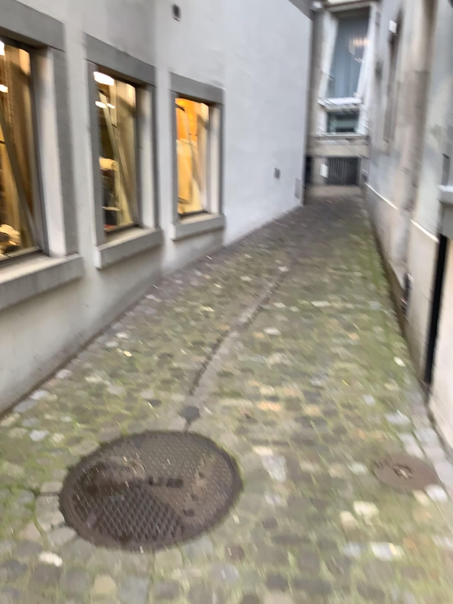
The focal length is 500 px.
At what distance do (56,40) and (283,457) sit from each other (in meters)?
2.45

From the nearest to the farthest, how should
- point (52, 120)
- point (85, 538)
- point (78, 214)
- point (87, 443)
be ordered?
point (85, 538) < point (87, 443) < point (52, 120) < point (78, 214)

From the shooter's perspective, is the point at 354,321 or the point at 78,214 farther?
the point at 354,321

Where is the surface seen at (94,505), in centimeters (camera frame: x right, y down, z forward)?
(-52, 83, 198)

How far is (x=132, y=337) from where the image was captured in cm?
350

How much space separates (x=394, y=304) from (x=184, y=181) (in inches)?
87.7

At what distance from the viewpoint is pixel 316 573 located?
5.39 feet

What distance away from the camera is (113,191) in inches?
144

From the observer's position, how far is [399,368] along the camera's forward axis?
3.05 metres

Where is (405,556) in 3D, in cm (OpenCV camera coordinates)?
(62, 89, 170)

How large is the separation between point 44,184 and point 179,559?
7.11ft

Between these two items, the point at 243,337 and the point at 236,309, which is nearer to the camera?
the point at 243,337

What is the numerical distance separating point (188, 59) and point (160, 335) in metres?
2.61

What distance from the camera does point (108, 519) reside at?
1.90 meters

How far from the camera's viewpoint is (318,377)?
2951mm

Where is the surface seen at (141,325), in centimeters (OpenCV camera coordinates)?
(-62, 22, 369)

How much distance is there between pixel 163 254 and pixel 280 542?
123 inches

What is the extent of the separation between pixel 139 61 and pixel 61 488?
9.97 ft

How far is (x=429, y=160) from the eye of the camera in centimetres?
317

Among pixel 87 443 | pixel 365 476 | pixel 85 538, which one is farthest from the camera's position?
pixel 87 443

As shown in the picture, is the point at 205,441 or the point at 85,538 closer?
the point at 85,538

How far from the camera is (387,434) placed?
2.41m

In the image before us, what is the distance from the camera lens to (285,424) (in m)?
2.50
